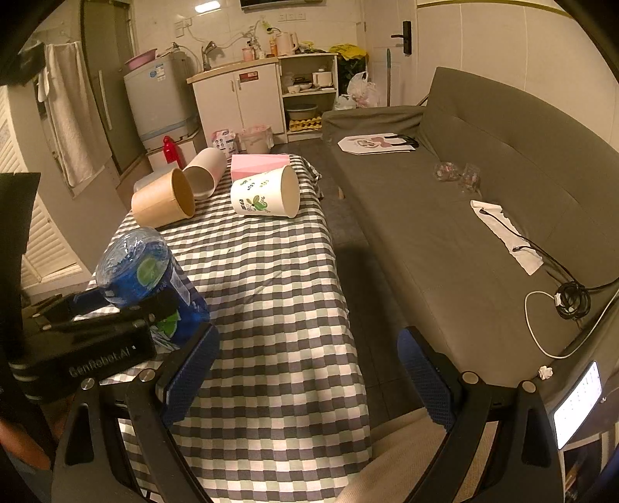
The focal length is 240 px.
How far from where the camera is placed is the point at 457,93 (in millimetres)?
689

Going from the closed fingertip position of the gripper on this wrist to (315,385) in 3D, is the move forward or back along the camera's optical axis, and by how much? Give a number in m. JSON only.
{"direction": "forward", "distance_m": 0.043}

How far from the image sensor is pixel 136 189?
350 millimetres

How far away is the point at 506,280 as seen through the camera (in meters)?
0.448

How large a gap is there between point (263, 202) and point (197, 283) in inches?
5.11

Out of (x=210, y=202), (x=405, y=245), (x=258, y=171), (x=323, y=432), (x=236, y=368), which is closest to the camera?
(x=323, y=432)

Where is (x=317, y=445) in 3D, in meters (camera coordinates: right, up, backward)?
(0.006, -0.139, -0.138)

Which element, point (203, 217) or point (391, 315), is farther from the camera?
point (391, 315)

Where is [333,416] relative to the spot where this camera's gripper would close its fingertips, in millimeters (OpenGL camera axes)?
(17, -84, -24)

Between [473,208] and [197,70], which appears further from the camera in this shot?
[197,70]

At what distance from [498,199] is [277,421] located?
0.885m

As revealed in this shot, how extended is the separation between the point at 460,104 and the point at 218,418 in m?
1.181

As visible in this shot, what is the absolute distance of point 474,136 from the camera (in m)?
0.665

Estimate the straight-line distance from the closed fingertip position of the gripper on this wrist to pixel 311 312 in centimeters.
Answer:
9.1

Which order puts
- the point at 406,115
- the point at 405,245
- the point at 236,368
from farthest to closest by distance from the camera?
the point at 406,115 → the point at 405,245 → the point at 236,368

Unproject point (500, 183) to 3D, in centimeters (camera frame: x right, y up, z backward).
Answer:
(65.3, 25.9, -59.2)

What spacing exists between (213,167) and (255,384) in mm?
356

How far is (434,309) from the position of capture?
1.433ft

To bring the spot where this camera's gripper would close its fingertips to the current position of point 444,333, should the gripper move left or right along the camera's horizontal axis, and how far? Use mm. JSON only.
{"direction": "right", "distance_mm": 264}

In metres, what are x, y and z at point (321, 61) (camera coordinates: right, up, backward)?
(0.104, 1.743, -1.562)

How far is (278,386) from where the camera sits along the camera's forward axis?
17.4cm

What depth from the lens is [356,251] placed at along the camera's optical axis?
100.8cm

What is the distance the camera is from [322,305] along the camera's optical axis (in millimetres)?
225

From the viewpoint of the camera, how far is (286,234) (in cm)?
30.0

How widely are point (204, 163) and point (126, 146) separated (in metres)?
1.785

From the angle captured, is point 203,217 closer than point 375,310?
Yes

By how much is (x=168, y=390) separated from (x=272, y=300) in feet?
0.568
